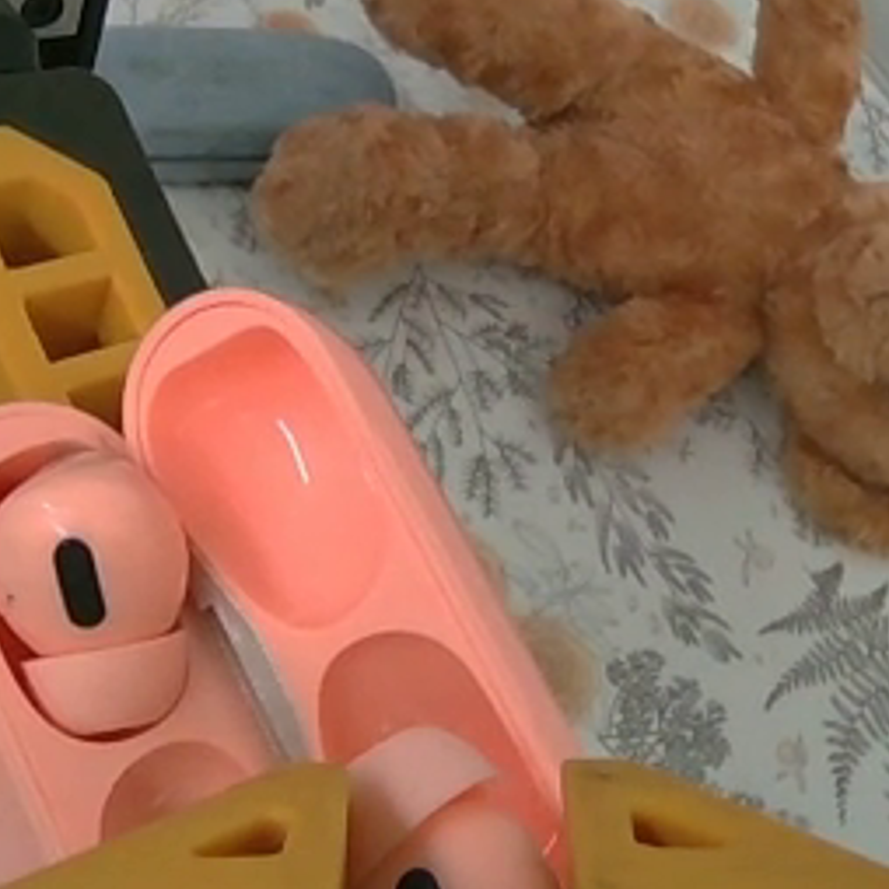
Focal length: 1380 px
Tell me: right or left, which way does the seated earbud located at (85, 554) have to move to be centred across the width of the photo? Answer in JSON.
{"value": "right"}
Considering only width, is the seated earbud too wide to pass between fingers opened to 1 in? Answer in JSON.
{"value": false}
